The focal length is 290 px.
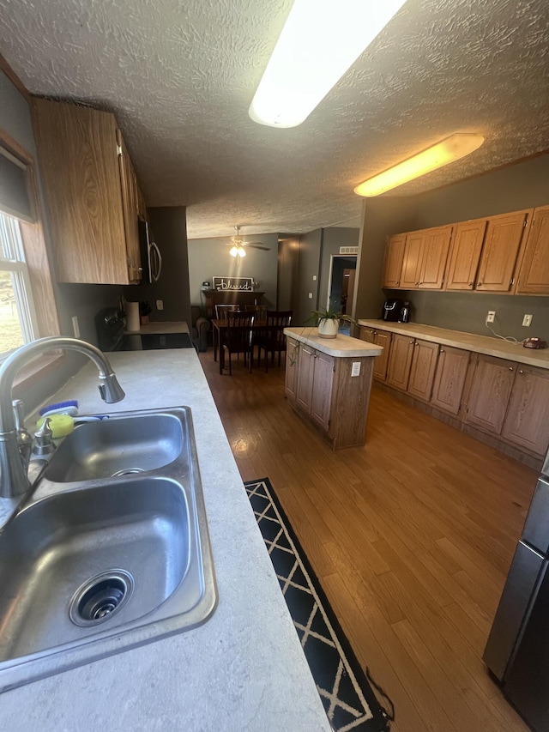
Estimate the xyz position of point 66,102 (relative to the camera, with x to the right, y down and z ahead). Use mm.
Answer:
(-1024, -1297, 1449)

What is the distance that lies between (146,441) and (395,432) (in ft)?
8.35

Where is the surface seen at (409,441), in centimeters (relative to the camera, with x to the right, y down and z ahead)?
(129, 72, 281)

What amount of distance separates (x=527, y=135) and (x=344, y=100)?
5.38ft

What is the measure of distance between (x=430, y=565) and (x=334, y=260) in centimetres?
642

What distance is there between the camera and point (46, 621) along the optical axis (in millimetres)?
605

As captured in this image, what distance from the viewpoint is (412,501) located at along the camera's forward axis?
201 centimetres

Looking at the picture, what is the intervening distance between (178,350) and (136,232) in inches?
35.8

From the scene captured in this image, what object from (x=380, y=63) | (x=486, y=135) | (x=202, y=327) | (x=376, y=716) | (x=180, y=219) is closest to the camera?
(x=376, y=716)

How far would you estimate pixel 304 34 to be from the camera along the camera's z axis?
40.3 inches

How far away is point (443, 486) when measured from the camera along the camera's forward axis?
2.19m

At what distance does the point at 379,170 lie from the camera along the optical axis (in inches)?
111

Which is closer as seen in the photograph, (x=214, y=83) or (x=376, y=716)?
(x=376, y=716)

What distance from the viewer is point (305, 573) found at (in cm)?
150

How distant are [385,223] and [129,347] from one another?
3.70 m

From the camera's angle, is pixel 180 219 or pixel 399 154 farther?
pixel 180 219

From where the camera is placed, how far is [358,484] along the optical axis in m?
2.18

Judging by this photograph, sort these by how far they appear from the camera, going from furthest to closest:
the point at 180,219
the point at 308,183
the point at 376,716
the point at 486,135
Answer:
the point at 180,219 → the point at 308,183 → the point at 486,135 → the point at 376,716

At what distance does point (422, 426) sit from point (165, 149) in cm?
343

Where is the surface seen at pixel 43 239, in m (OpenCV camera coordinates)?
(-1.12, -0.61, 1.42)

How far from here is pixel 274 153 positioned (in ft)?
7.67

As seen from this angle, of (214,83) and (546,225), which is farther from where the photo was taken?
(546,225)

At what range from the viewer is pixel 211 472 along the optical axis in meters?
0.84
